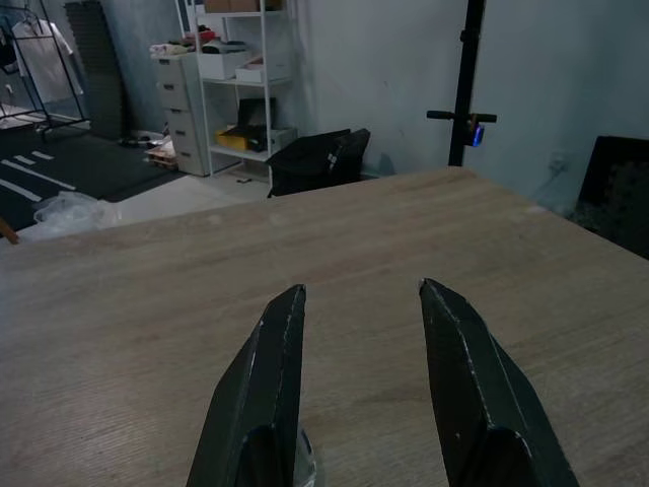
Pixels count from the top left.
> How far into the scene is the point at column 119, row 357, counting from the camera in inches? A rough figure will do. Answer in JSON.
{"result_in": 14}
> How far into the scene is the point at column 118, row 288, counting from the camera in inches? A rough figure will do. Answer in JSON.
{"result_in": 17}
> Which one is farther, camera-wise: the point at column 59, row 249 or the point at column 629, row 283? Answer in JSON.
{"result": "point at column 59, row 249"}
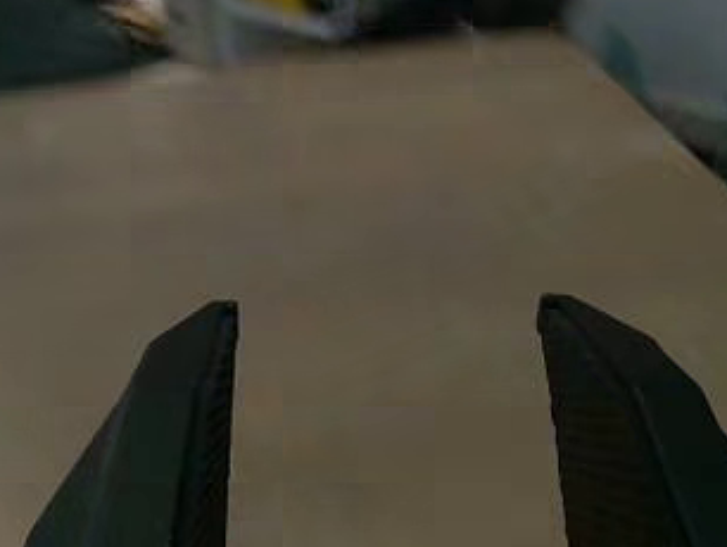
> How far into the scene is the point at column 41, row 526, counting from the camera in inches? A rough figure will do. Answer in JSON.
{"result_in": 3}
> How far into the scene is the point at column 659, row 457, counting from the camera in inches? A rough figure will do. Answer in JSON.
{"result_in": 3}
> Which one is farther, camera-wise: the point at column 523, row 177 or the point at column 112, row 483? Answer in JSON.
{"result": "point at column 523, row 177"}
